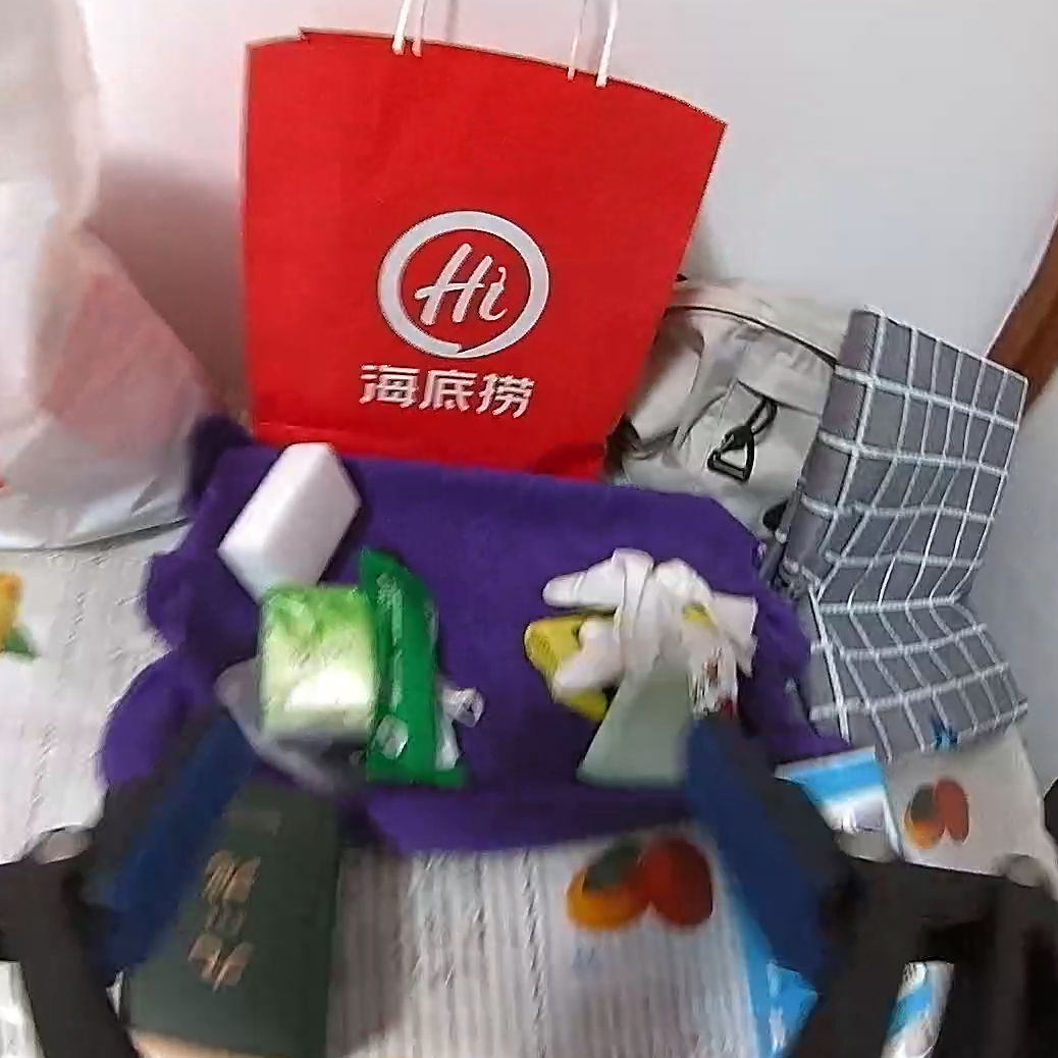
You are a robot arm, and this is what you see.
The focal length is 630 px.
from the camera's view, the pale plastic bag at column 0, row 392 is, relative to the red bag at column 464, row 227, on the left.
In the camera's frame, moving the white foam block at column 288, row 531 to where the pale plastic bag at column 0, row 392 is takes 11.0 cm to the left, 5.8 cm up and 10.4 cm back.
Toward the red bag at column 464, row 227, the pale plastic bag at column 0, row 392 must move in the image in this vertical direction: up.
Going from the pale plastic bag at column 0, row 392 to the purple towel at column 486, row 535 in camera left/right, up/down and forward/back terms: 21.4 cm to the right, 5.9 cm down and 18.0 cm forward.
